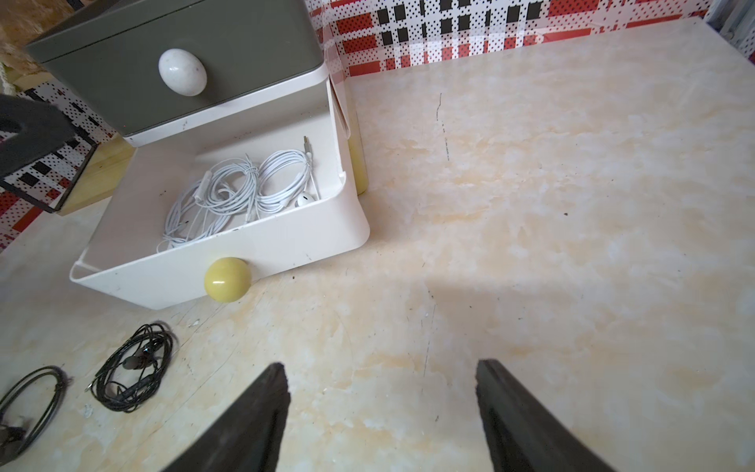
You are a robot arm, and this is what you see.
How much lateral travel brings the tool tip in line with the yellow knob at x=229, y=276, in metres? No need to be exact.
Should be 0.10 m left.

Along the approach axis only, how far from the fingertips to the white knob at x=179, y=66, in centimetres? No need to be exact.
Roughly 15 cm.

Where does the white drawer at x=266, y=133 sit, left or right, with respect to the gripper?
From what I can see, left.

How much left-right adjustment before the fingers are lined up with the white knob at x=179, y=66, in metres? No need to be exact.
Something like 0.15 m left.

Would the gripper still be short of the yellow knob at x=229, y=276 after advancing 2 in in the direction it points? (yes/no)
yes

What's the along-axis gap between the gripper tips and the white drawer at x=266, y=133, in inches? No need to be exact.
10 in from the fingertips.

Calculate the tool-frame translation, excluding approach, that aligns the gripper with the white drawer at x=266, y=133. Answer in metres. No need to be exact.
Go 0.14 m left and 0.05 m up.

